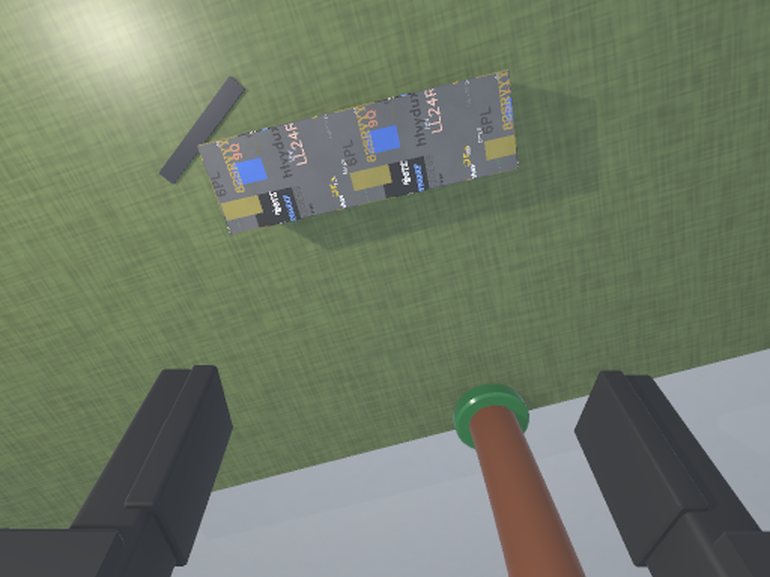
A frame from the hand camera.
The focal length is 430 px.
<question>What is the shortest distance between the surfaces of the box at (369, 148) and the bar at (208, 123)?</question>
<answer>14mm</answer>
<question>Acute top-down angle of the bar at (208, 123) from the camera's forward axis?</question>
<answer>47 degrees</answer>
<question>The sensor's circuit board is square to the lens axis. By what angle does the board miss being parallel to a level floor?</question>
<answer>23 degrees</answer>
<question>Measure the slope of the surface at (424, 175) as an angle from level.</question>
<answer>0 degrees</answer>
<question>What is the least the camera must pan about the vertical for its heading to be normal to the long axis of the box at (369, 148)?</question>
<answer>13 degrees</answer>
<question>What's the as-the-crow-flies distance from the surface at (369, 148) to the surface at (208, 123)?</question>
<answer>168mm</answer>
